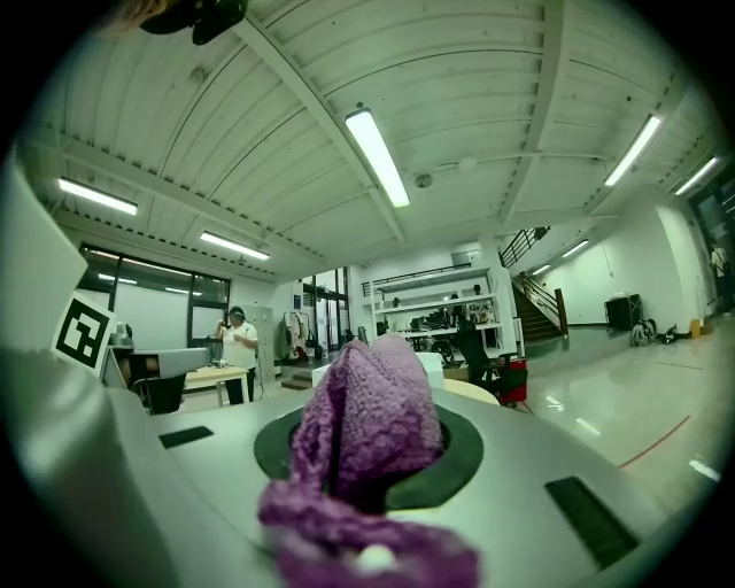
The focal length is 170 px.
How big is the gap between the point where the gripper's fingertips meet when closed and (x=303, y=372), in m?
4.412

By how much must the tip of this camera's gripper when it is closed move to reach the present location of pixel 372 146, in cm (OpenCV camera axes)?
(1.0, -124.3, 101.6)

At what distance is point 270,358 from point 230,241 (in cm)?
285.6

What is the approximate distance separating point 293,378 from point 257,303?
2126 millimetres

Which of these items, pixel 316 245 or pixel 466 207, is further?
pixel 316 245

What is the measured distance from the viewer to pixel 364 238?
128.60 inches

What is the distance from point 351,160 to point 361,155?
0.179m

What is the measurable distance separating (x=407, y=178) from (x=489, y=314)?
2.153 m

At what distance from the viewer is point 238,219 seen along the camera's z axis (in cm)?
203.2

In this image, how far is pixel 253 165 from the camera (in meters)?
1.361

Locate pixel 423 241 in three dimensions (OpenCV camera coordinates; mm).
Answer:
(974, -1039, 3152)

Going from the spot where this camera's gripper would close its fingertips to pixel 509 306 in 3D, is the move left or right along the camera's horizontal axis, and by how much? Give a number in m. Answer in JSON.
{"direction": "right", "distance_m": 2.060}

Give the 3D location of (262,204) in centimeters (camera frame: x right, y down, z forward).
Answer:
(-149.5, -124.2, 196.7)

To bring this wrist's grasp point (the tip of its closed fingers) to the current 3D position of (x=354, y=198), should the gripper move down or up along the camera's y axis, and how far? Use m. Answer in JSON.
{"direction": "up", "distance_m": 1.376}

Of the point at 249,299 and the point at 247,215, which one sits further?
the point at 249,299

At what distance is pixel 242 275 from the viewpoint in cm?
369.4

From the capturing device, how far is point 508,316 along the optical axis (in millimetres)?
2190

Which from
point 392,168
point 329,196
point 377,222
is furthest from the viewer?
point 377,222

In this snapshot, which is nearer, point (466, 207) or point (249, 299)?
point (466, 207)

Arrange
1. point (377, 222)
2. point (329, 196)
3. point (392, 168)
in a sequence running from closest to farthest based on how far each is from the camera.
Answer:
point (392, 168) < point (329, 196) < point (377, 222)

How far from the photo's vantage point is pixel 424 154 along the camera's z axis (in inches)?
59.67

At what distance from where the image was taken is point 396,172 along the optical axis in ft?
4.609

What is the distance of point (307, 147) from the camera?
131.8 centimetres

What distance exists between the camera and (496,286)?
2274mm

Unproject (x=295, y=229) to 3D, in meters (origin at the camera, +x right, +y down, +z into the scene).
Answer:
(-1.285, -1.127, 2.663)

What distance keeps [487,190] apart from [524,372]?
2.413 m

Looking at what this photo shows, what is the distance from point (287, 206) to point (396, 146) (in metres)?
1.592
